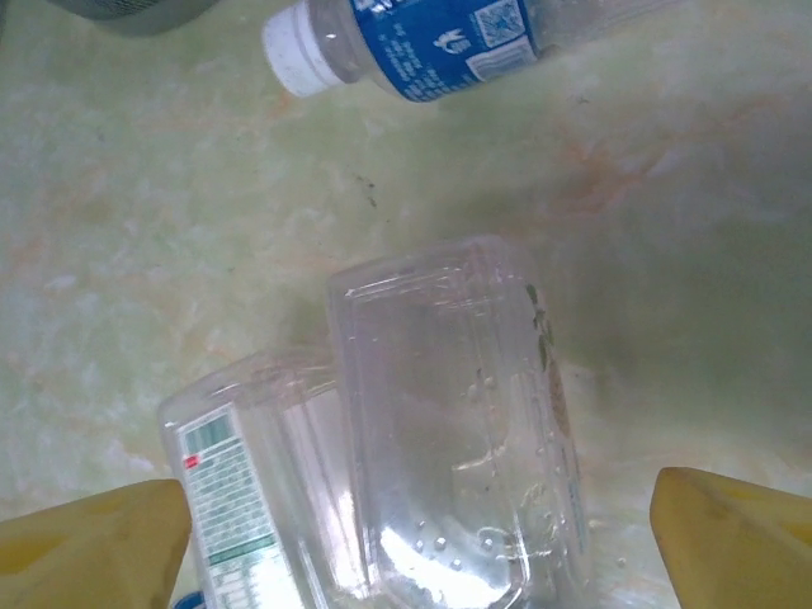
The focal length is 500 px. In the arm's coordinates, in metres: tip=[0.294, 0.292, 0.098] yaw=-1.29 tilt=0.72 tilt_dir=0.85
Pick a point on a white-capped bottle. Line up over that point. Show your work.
White-capped bottle: at (424, 50)
Going straight down, the gripper lands at: (467, 474)
Error right in the picture ≈ -0.011 m
Error up in the picture ≈ 0.120 m
Picture right, in the arm's axes = (cos(yaw), sin(yaw)) = (cos(-1.29), sin(-1.29)) = (0.277, -0.961)
Picture up, in the arm's axes = (-sin(yaw), cos(yaw)) = (0.961, 0.277)
Move = error right × picture right + error up × picture up = -0.011 × (0.277, -0.961) + 0.120 × (0.961, 0.277) = (0.112, 0.044) m
Target = tip + move = (0.294, 0.292) + (0.112, 0.044) = (0.406, 0.336) m
Distance to move = √(0.112² + 0.044²) = 0.120 m
Lined up to begin with (within 0.02 m)? 0.120 ≥ 0.02, so no
